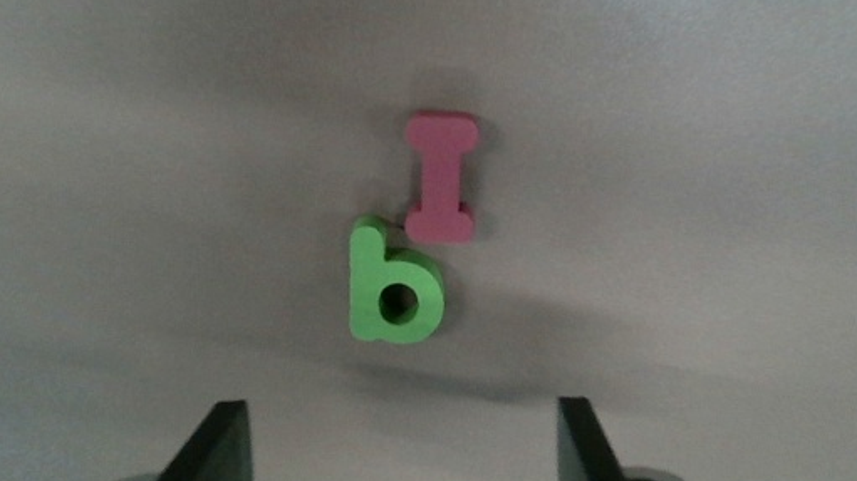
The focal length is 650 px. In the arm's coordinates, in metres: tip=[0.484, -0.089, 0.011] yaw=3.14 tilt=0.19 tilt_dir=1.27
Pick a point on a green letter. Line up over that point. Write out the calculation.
Green letter: pixel (396, 285)
Where the gripper would land: (410, 381)
Error right in the picture ≈ -0.002 m
Error up in the picture ≈ 0.029 m
Picture right, in the arm's axes = (cos(yaw), sin(yaw)) = (cos(3.14), sin(3.14)) = (-1.000, 0.002)
Picture up, in the arm's axes = (-sin(yaw), cos(yaw)) = (-0.002, -1.000)
Move = error right · picture right + error up · picture up = -0.002 · (-1.000, 0.002) + 0.029 · (-0.002, -1.000) = (0.002, -0.029) m
New position = tip + move = (0.484, -0.089) + (0.002, -0.029) = (0.486, -0.118) m
Length of the move = √(0.002² + (-0.029)²) = 0.029 m
Lined up before the move (within 0.02 m)? 0.029 ≥ 0.02, so no
